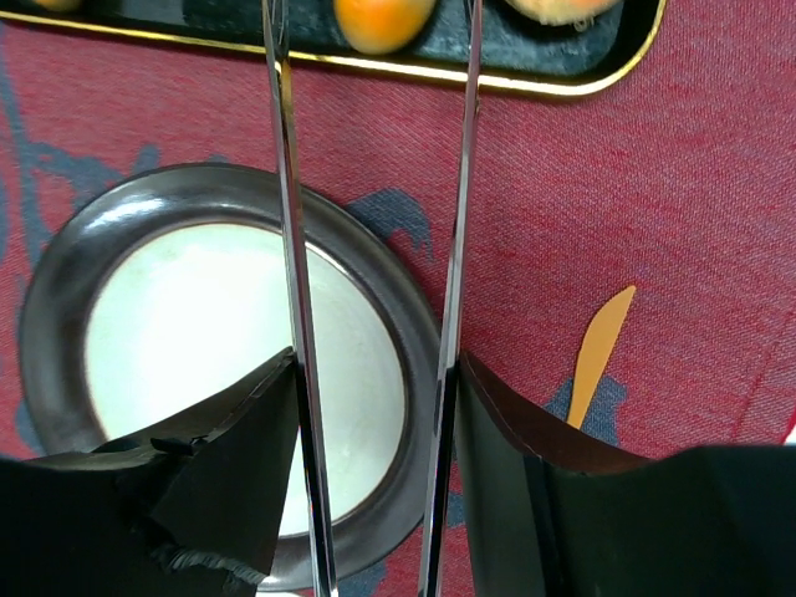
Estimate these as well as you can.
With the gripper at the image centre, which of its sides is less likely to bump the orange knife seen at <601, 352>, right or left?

left

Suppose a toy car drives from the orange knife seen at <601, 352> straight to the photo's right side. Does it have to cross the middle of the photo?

no

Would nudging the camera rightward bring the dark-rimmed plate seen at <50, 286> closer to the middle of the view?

no

